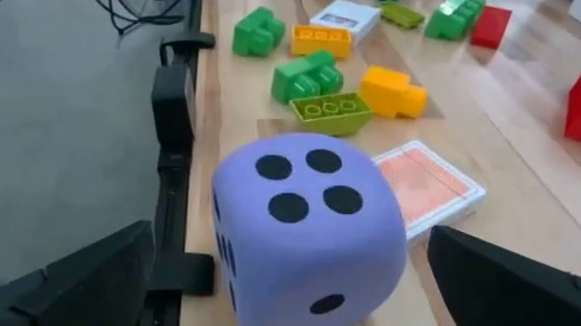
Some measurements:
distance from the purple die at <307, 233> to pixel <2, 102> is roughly 2.03 m
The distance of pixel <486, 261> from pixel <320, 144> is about 0.12 m.
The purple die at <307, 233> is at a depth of 0.16 m.
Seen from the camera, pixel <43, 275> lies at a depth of 0.07 m.
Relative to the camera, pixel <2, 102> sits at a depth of 1.66 m.
